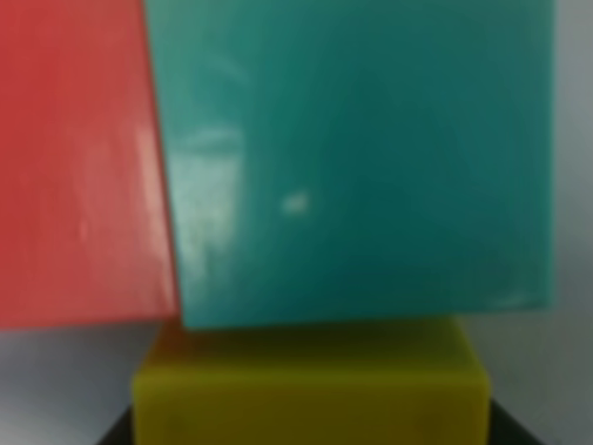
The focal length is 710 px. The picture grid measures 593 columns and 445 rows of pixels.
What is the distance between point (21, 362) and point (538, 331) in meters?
0.082

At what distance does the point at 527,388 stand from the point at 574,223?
0.028 metres

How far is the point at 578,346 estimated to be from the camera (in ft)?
0.365

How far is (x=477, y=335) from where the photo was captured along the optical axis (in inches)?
4.42

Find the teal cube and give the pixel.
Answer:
(356, 127)

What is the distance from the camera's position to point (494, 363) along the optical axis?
0.113 metres

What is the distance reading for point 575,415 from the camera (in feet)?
0.326

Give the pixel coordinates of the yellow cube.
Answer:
[309, 420]

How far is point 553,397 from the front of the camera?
0.344 ft

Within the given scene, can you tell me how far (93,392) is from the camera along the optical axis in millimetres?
117

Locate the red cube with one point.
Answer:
(25, 139)

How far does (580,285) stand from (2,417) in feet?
0.310

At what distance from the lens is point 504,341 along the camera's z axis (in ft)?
0.368

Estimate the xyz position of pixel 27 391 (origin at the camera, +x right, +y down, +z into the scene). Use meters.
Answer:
(-0.044, 0.028, 0.117)

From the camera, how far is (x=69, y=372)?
117 millimetres

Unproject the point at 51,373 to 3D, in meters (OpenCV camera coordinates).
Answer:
(-0.040, 0.025, 0.117)
